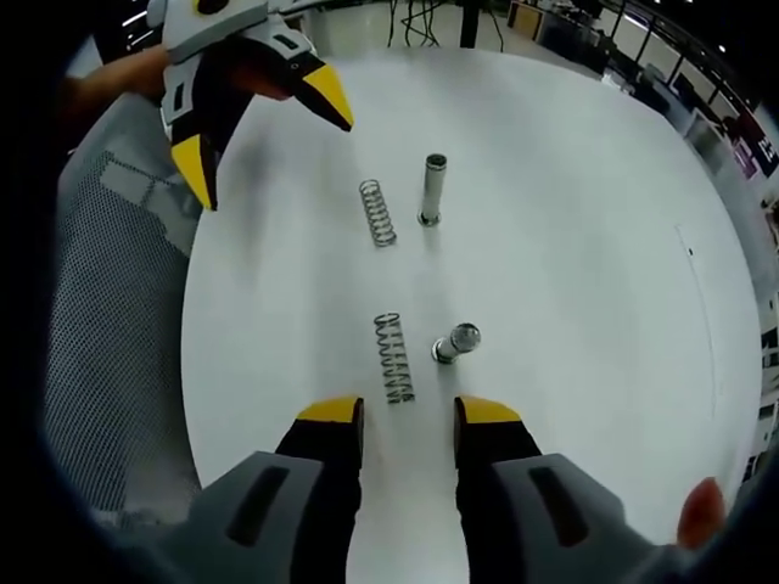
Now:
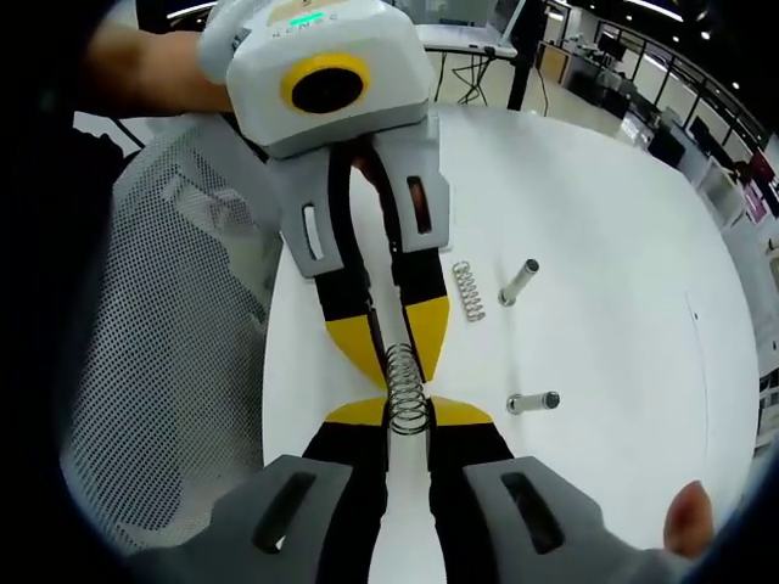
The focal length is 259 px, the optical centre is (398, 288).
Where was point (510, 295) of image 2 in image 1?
[432, 213]
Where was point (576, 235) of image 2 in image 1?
[531, 153]
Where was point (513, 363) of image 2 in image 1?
[436, 296]
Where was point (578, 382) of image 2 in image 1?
[538, 324]
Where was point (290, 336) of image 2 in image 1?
[200, 284]
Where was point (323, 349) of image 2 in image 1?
[225, 293]
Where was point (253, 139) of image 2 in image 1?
moved
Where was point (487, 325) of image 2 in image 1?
[401, 250]
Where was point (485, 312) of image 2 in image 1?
[396, 233]
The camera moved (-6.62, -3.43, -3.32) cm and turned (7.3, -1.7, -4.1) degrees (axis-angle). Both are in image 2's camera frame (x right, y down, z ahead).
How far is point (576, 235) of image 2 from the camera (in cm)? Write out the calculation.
Same point in image 1: (531, 153)
Lens distortion: too large to triangulate
Depth by eye ≈ 25.6 cm
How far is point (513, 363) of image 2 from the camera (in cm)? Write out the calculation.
Same point in image 1: (436, 296)
Lens distortion: too large to triangulate
Depth by eye ≈ 19.2 cm
